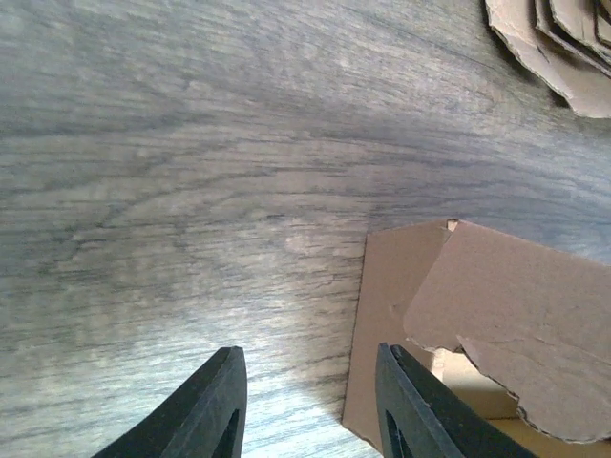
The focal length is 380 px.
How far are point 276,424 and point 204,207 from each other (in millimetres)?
95

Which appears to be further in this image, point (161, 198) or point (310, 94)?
point (310, 94)

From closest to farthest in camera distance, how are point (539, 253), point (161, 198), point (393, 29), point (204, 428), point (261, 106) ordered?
point (204, 428), point (539, 253), point (161, 198), point (261, 106), point (393, 29)

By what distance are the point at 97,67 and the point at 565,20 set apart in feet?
0.979

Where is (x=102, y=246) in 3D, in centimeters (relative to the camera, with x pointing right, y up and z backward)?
(-7.3, -0.5, -13.0)

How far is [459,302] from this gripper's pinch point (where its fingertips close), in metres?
0.057

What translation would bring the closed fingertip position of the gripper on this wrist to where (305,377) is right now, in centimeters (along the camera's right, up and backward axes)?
(-0.2, -2.9, -7.0)

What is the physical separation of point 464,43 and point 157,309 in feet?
0.752

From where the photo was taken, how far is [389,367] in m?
0.080

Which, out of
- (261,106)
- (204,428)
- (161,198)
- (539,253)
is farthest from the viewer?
(261,106)

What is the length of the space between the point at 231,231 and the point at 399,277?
0.072m

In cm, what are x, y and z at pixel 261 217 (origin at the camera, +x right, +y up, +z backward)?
(-2.0, 0.6, -15.9)

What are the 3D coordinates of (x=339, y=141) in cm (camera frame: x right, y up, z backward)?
(1.4, 4.4, -18.0)

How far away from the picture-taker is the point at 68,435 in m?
0.123

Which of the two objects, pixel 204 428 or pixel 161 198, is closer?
pixel 204 428

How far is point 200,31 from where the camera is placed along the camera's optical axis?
0.496 ft

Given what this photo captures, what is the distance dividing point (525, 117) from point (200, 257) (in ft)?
0.776

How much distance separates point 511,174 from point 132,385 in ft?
0.797

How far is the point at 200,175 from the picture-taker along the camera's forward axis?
14.8 centimetres

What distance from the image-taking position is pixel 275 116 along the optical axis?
0.165 metres

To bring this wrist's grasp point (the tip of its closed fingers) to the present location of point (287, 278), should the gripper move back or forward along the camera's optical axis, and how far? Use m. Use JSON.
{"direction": "forward", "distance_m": 0.068}

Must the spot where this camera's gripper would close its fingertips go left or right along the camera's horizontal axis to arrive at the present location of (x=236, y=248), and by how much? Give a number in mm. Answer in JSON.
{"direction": "left", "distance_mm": 30}

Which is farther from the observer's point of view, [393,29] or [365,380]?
[393,29]

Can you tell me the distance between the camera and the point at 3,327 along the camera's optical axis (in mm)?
116

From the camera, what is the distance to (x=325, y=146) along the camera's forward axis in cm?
17.7

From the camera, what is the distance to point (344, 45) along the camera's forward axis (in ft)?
0.608

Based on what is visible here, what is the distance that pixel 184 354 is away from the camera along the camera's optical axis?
0.464ft
